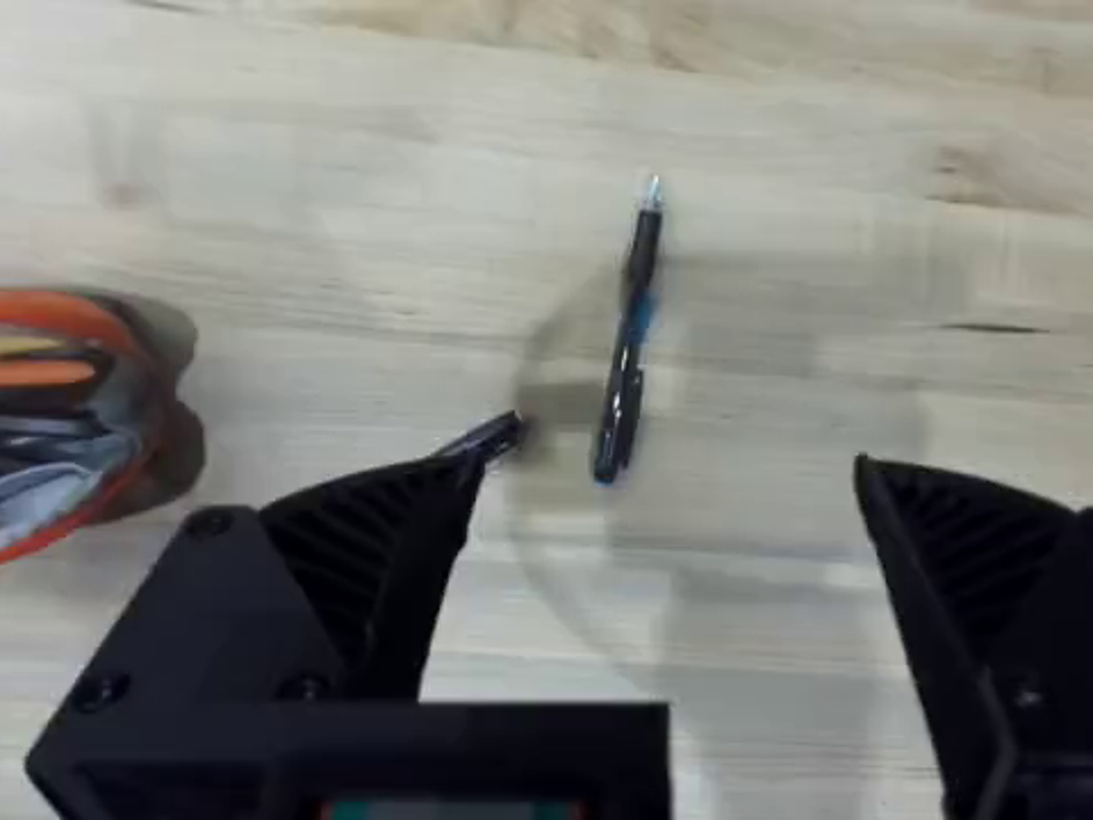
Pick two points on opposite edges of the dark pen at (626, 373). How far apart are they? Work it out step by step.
True size ≈ 14.3 cm
Edges: (608, 484), (658, 181)
Size in pixels = √((658 - 608)² + (484 - 181)²) = 307 px
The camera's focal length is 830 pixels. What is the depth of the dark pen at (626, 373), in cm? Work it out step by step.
Distance from the camera = focal length × true size / size in pixels = 830 × 14.3 / 307 = 38.7 cm
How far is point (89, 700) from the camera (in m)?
0.129
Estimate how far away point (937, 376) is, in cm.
40.7
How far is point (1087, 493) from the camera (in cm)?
41.9
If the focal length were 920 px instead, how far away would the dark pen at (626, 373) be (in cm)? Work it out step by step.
Distance from the camera = focal length × true size / size in pixels = 920 × 14.3 / 307 = 42.9 cm
